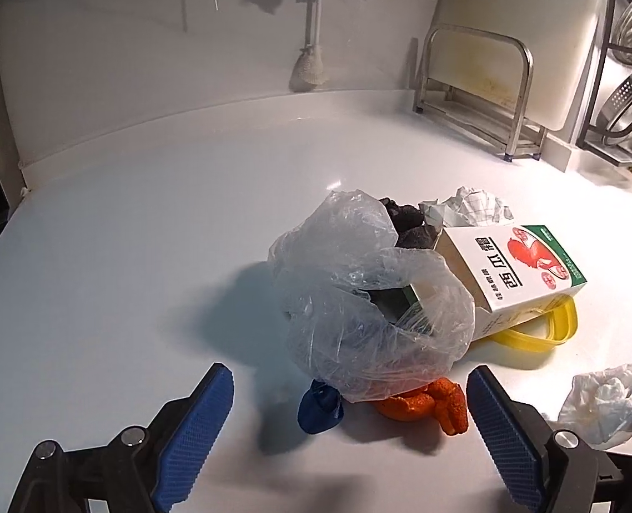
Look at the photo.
Distance, the surface at [79, 301] to the surface at [308, 267], in cm? Reply in plain English.
Answer:
A straight line from the surface at [79, 301] to the surface at [308, 267] would be 18.1cm long.
Range to the surface at [145, 224], in cm? Reply in plain English.
Answer:
The distance between the camera and the surface at [145, 224] comes out to 27.9cm.
Measure how far the surface at [532, 288] and the surface at [145, 224] are from each other. In cm, please. Reply in plain English.
Answer:
As the crow flies, the surface at [532, 288] to the surface at [145, 224] is 29.8cm.
When you look at this picture and think about how far things are from the camera, which would you say is nearer, the surface at [613, 140] or the surface at [467, 197]? Reply in plain English.
Answer:
The surface at [613, 140] and the surface at [467, 197] differ in depth, and the closer of them is the surface at [467, 197].
